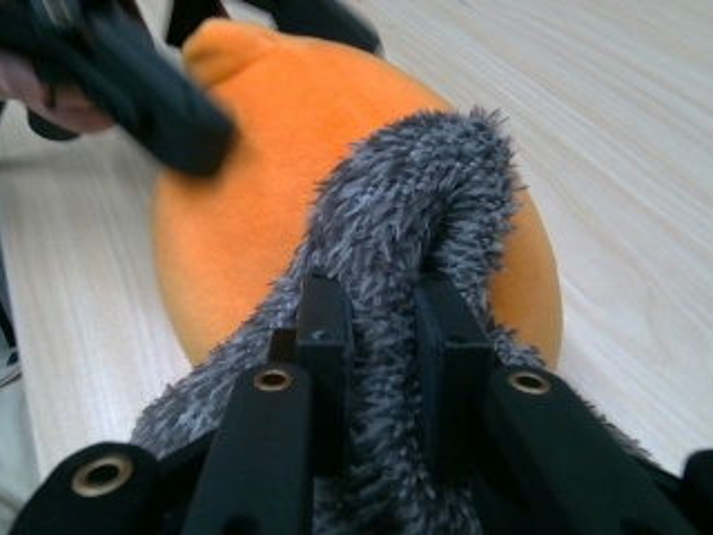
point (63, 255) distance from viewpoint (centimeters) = 23.9
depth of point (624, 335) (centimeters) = 20.0
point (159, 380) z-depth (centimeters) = 19.7
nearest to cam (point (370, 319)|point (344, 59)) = point (370, 319)
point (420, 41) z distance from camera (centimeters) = 33.2
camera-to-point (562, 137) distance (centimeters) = 26.9
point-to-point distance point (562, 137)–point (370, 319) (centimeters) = 22.5
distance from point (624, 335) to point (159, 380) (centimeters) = 19.0
